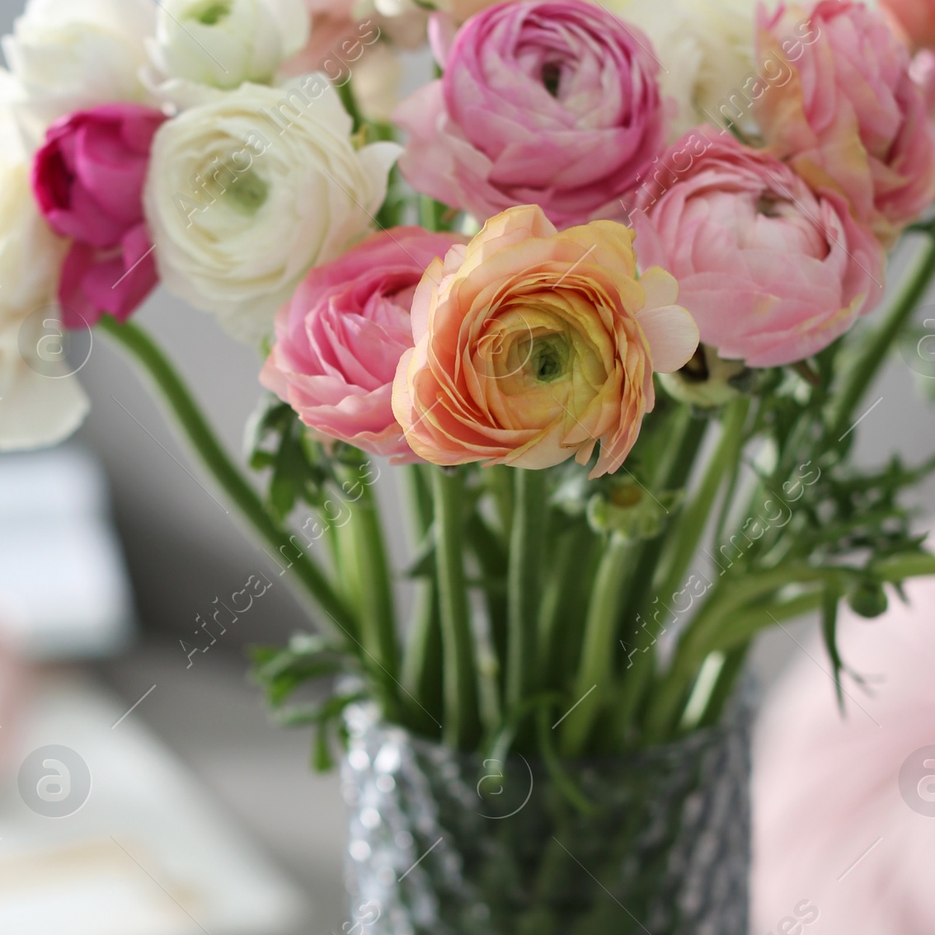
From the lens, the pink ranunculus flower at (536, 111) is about 736 mm away.
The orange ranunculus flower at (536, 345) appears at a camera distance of 711 mm.
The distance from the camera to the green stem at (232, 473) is 881 mm.
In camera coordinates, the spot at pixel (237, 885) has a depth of 1548 mm.
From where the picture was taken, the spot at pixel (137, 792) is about 1664 mm away.
